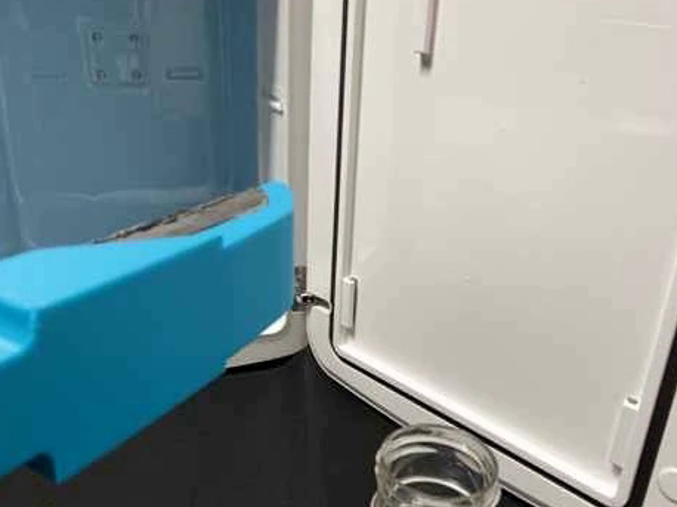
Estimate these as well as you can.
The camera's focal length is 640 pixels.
Prompt: Checking: how far is point (x=457, y=71) from my camera right now?
Response: ~33.2 cm

Prompt: How much distance separates the camera from point (x=368, y=152)?
Response: ~38.8 cm

Prompt: Camera distance of point (x=173, y=426)?
Response: ~40.5 cm

Prompt: Quick one: depth of point (x=296, y=470)?
Response: ~36.9 cm

Prompt: the depth at point (x=504, y=209)?
Response: ~32.7 cm

Prompt: Going by depth from the camera, is point (x=291, y=356) the nearer one relative to point (x=450, y=151)? (Y/N)
Response: N

Prompt: What's the distance between point (x=450, y=151) and point (x=291, y=356)?
Response: ~21.3 cm

